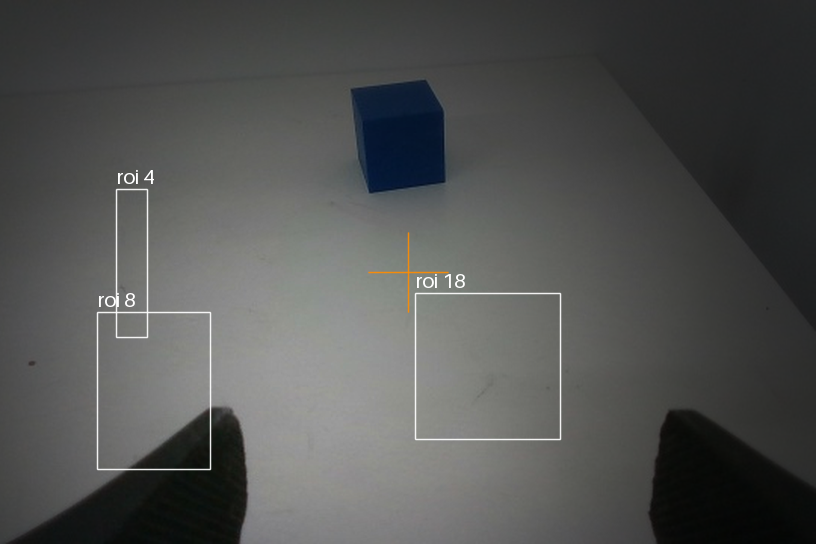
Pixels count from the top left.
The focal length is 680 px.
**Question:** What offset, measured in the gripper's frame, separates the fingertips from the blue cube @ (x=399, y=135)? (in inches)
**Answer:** 0.7 inches left; 0.1 inches up; 12.9 inches forward

